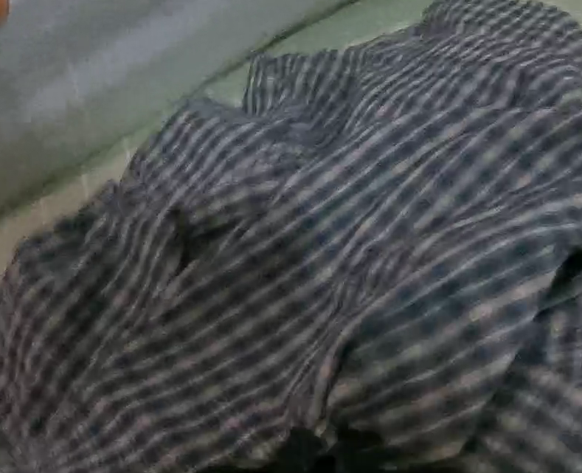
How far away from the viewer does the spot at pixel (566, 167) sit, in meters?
0.196m.
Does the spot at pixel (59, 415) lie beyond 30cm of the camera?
No.
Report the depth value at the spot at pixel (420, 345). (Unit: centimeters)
16.1cm.
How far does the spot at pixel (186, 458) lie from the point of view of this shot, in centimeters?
16.4cm.
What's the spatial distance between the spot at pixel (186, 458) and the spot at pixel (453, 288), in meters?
0.101m.
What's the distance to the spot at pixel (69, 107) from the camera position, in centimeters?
36.3cm.
